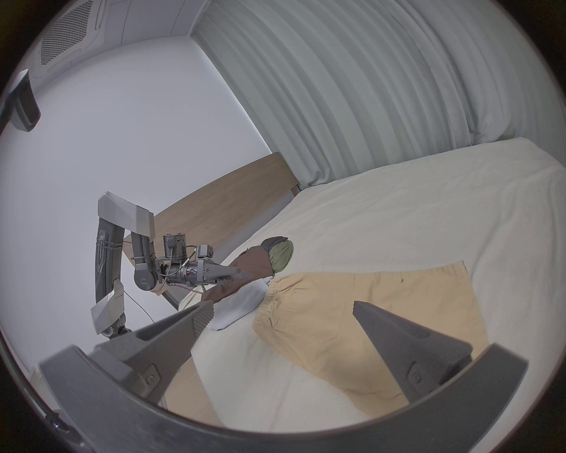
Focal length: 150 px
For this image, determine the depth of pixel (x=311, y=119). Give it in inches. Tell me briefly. About 42.5 inches.
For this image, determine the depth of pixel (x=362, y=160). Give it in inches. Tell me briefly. About 41.8 inches.
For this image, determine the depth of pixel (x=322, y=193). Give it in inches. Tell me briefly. About 43.2 inches.
